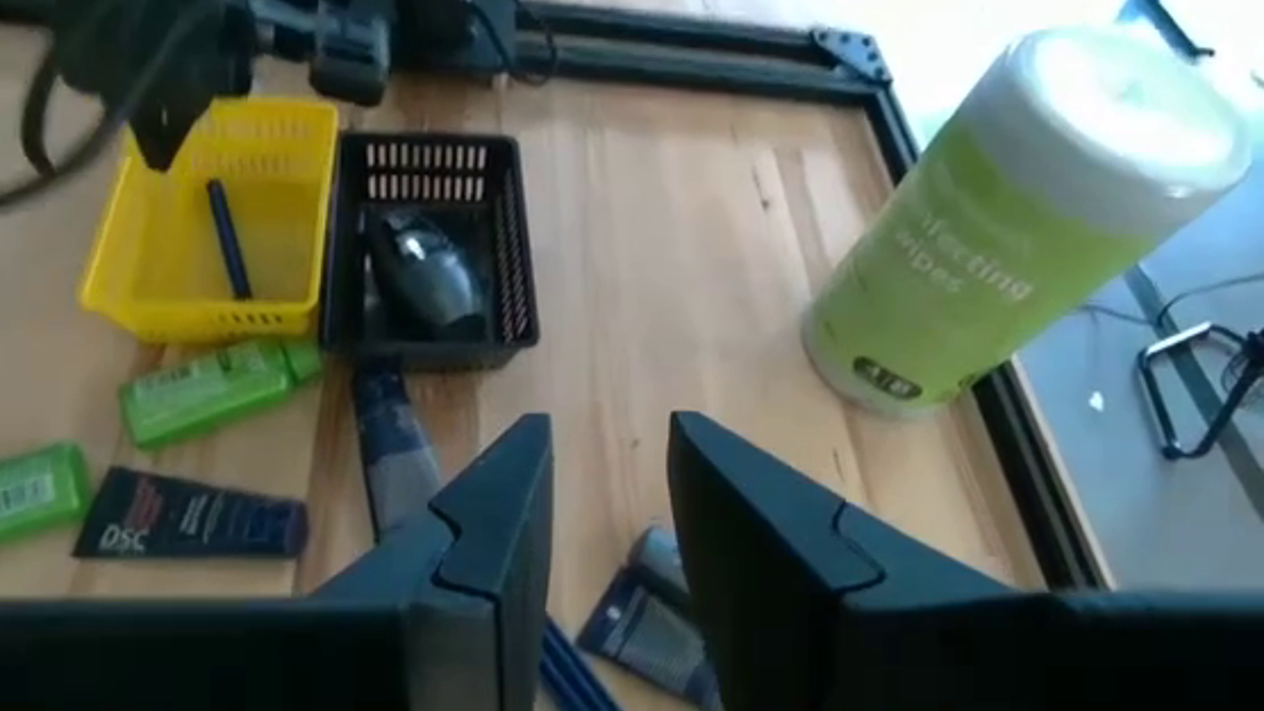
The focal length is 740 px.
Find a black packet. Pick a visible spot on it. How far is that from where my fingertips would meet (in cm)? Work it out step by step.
Where the fingertips would meet: at (622, 437), depth ~ 10.9 cm
Black packet: at (160, 516), depth ~ 34.5 cm
Forward = object depth - fingertip depth = 34.5 - 10.9 = 23.6 cm
Right of the fingertips ~ -19.5 cm
Down from the fingertips ~ 7.9 cm
Straight-line distance = sqrt(forward**2 + right**2 + down**2) = sqrt(23.6**2 + (-19.5)**2 + 7.9**2) = 31.6 cm
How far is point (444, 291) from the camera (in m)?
0.402
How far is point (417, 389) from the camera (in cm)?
41.5
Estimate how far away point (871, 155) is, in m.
0.584
